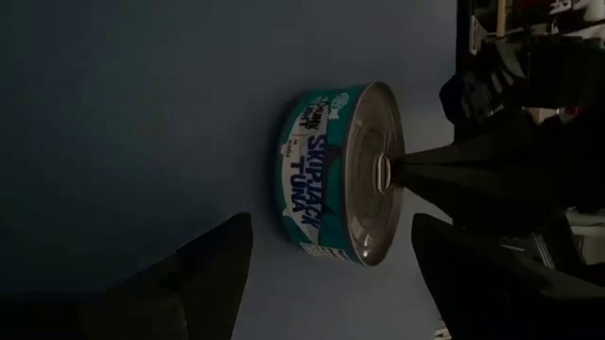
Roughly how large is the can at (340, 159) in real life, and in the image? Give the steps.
Physical size ≈ 8.0 cm
Opposite edges: (336, 259), (343, 88)
Size in the image = √((343 - 336)² + (259 - 88)²) = 171 px
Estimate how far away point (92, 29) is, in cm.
8.1
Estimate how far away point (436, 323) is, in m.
0.439
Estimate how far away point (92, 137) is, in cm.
8.2
